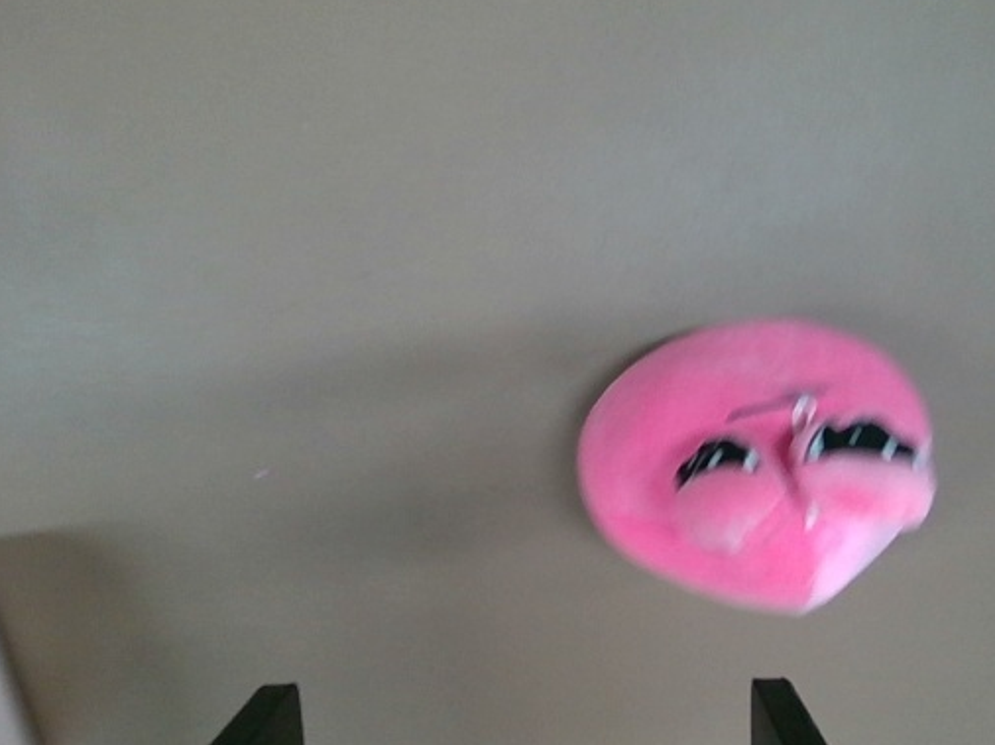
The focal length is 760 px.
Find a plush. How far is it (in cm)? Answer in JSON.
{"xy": [756, 458], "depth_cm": 32.8}
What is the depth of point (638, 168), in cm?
46.1
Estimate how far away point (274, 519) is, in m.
0.519
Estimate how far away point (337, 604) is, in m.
0.530
